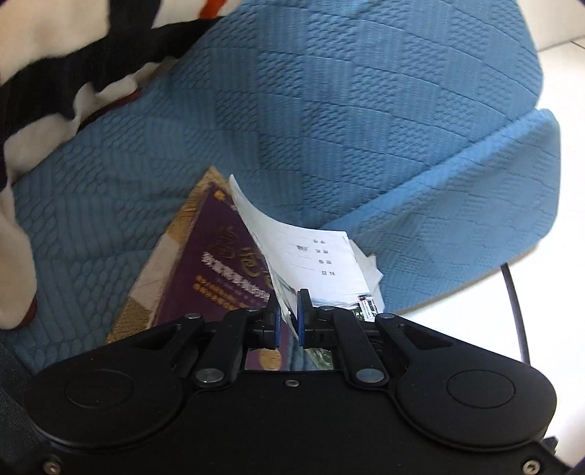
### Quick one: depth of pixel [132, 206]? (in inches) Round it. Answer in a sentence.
Relative to the camera, pixel [132, 206] sits at a depth of 8 in.

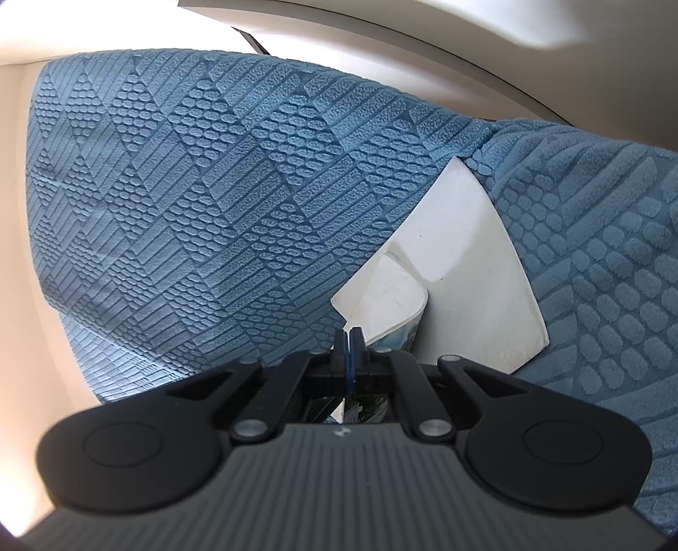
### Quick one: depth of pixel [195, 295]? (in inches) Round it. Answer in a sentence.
Relative to the camera, pixel [195, 295] sits at a depth of 11 in.

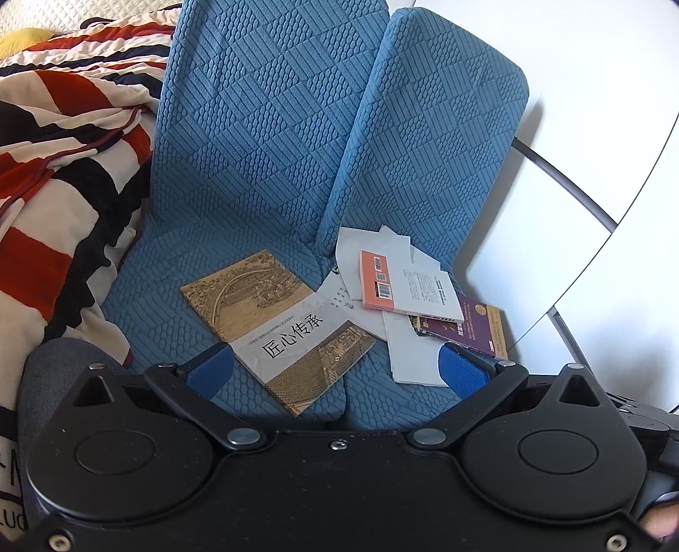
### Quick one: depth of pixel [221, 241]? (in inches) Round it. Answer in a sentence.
Relative to the camera, pixel [221, 241] sits at a depth of 22 in.

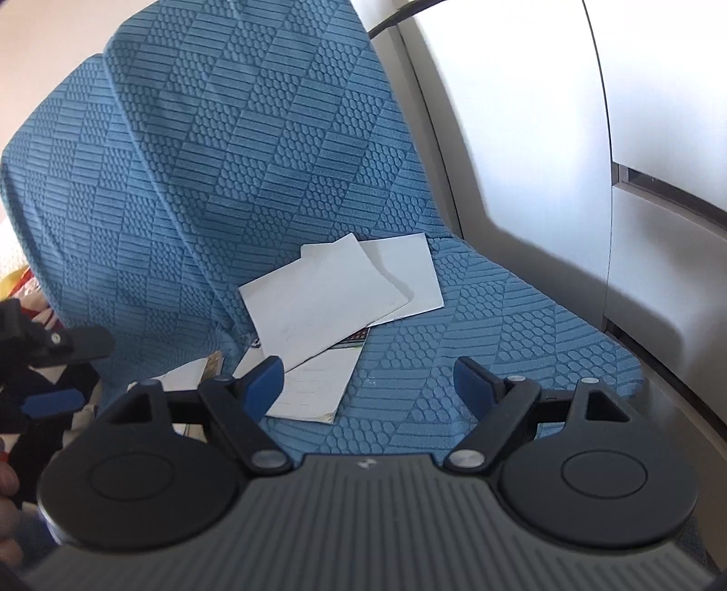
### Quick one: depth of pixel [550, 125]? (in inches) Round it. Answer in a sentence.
Relative to the camera, pixel [550, 125] sits at a depth of 12 in.

